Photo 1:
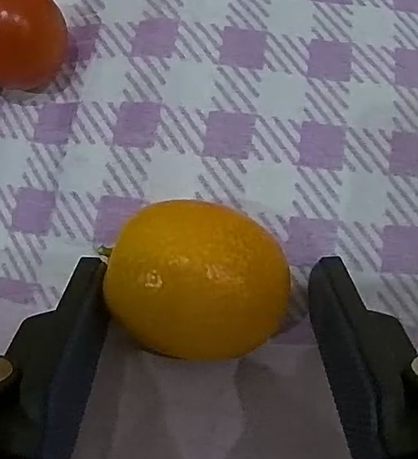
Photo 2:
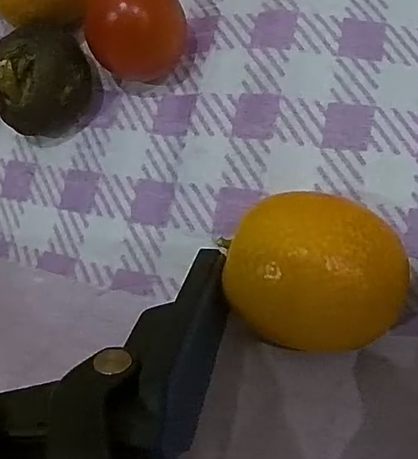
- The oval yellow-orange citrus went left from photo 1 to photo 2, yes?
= no
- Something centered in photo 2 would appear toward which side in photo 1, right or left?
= left
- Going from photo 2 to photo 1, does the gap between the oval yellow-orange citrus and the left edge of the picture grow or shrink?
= shrink
